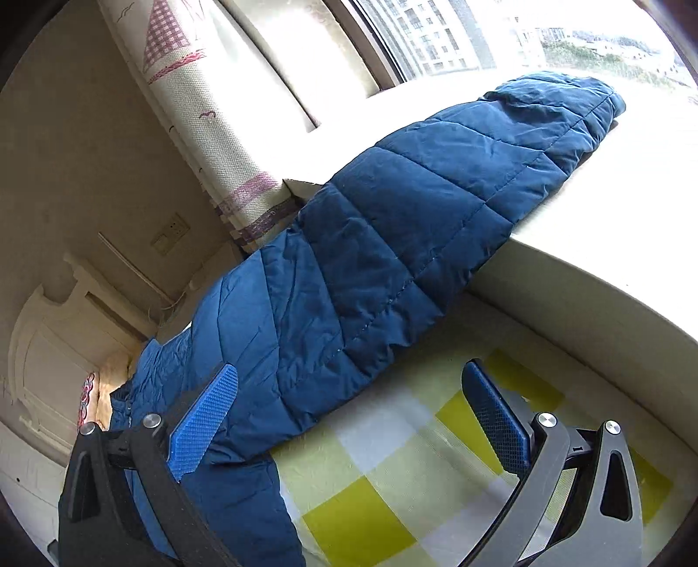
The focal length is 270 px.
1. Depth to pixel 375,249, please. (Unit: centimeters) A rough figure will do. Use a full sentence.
Pixel 375,249 sits 15 centimetres from the camera.
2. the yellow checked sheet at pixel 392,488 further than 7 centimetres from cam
yes
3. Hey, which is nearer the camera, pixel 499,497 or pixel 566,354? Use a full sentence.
The nearer to the camera, of pixel 499,497 and pixel 566,354, is pixel 499,497.
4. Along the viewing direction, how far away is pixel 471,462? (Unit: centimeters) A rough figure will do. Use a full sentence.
From the viewpoint of this photo, pixel 471,462 is 11 centimetres away.
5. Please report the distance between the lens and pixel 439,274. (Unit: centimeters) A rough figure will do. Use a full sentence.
The camera is separated from pixel 439,274 by 12 centimetres.
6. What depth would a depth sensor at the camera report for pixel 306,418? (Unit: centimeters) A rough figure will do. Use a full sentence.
Pixel 306,418 sits 13 centimetres from the camera.
